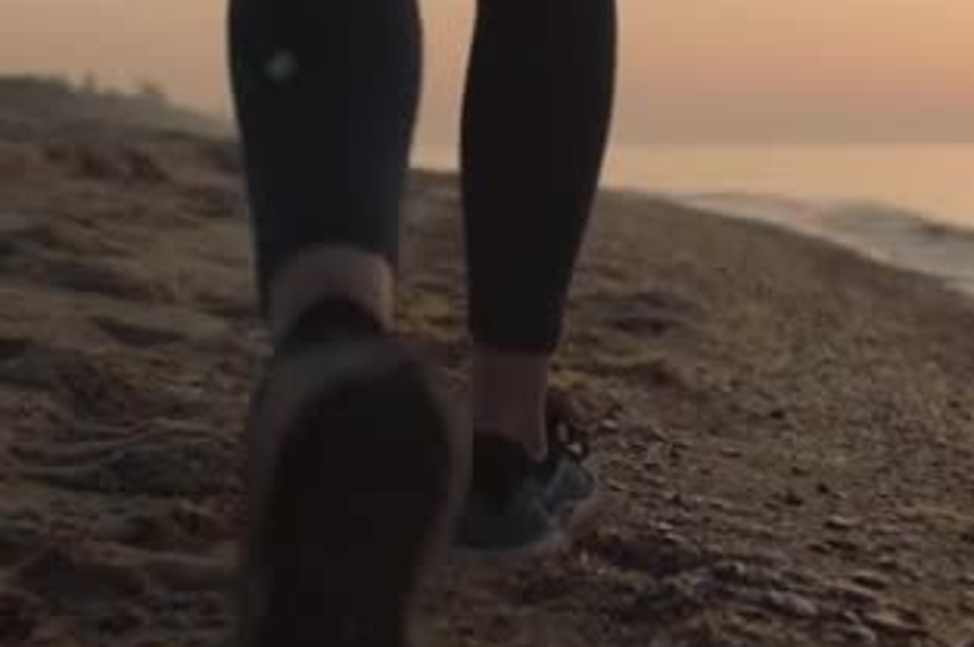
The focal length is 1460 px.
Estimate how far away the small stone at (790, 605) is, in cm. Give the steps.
Opposite edges: (763, 592), (817, 614)
Real span ≈ 6.6 cm
Span in the image = √((817 − 763)² + (614 − 592)²) = 58 px
Distance from the camera = focal length × real span ÷ span in the image = 1460 × 6.6 ÷ 58 = 166.1 cm
